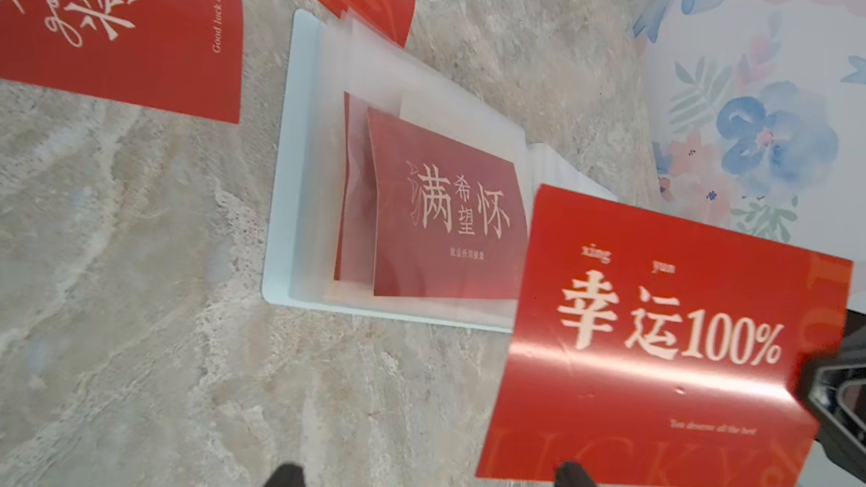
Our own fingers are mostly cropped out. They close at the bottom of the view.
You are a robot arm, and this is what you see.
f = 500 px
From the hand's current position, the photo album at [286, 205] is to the left.
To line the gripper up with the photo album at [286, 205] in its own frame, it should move 2.7 inches left and 0.9 inches down.
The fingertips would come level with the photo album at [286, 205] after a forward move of 5.8 inches.
